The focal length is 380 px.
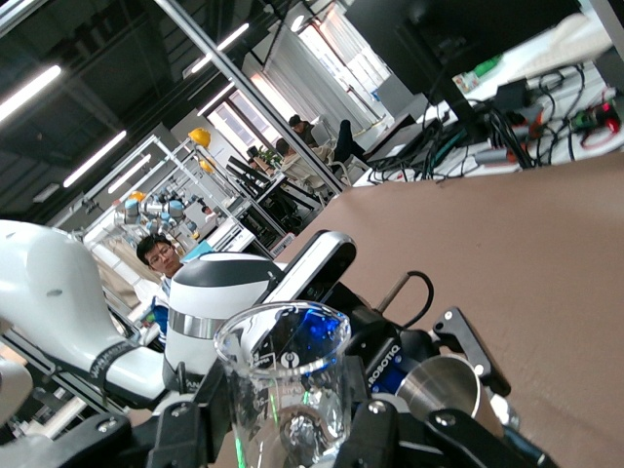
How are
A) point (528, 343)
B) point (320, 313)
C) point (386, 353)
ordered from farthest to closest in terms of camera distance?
point (528, 343)
point (386, 353)
point (320, 313)

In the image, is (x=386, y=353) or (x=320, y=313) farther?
(x=386, y=353)

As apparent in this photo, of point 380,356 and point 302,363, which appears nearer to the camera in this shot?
point 302,363

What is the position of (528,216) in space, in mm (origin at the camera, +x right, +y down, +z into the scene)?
(309, -27, 540)

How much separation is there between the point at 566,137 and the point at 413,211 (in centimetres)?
31.7

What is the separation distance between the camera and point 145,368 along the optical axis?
0.361 meters

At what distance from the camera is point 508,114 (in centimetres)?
73.3

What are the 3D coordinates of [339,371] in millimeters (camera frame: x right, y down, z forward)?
(9, 50, 137)

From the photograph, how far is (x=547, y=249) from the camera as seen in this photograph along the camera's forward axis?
46.7cm

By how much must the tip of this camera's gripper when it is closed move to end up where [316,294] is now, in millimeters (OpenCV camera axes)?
(12, -15, 123)

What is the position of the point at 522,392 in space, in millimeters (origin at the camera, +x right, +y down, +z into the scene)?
(196, 148, 353)

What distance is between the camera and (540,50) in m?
1.062

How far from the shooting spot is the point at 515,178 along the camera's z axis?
0.643m

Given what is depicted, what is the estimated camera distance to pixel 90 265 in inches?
16.40

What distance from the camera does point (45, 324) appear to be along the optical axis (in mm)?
367

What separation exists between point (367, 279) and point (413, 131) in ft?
2.180

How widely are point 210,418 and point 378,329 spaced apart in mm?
189

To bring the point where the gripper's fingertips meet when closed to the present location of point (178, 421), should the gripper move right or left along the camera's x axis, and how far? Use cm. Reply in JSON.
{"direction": "left", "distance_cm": 2.9}

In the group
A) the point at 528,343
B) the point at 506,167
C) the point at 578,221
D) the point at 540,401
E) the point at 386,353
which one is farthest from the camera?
the point at 506,167

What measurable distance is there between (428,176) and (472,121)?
0.166m

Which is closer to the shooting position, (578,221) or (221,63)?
(578,221)

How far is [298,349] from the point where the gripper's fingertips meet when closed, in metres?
0.011

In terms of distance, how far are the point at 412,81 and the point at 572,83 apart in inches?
16.27

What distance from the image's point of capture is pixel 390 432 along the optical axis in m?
0.103

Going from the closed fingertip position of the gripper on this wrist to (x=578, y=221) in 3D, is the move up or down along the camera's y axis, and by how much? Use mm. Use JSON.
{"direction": "up", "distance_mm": 77}

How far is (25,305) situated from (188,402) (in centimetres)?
34.7

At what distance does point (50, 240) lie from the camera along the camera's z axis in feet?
1.295
